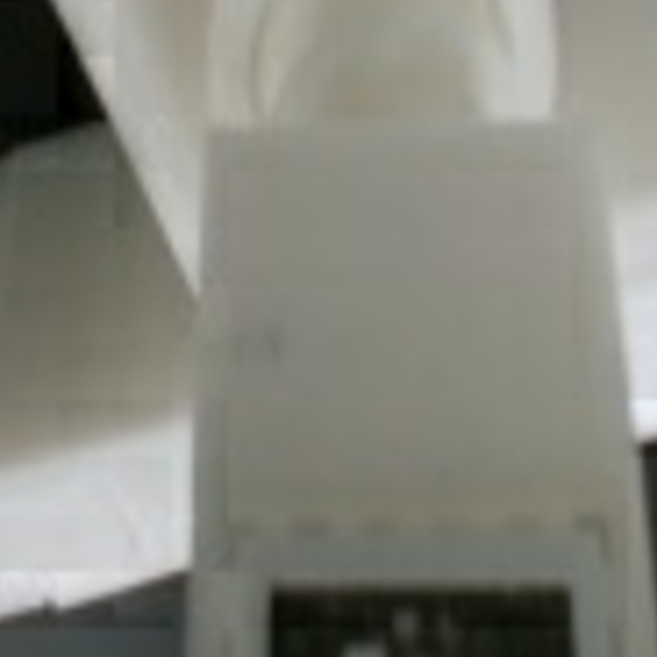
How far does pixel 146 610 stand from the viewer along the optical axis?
8.95 inches

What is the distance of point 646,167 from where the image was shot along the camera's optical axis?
0.117 meters

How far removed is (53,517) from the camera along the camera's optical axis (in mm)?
148

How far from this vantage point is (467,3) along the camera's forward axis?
0.086 meters

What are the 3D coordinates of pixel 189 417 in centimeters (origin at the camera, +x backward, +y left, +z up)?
(-13.7, 1.7, -0.6)

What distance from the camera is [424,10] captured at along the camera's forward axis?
8.5cm

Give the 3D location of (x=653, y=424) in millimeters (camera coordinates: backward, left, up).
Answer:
(-134, -39, -6)

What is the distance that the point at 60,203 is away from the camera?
0.153 m

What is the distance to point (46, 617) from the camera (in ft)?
0.754

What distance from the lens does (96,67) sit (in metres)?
0.109

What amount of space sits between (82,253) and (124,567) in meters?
0.025

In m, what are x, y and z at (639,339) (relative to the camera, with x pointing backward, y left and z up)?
(-0.126, -0.035, -0.001)

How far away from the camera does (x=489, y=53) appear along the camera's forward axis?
3.35 inches
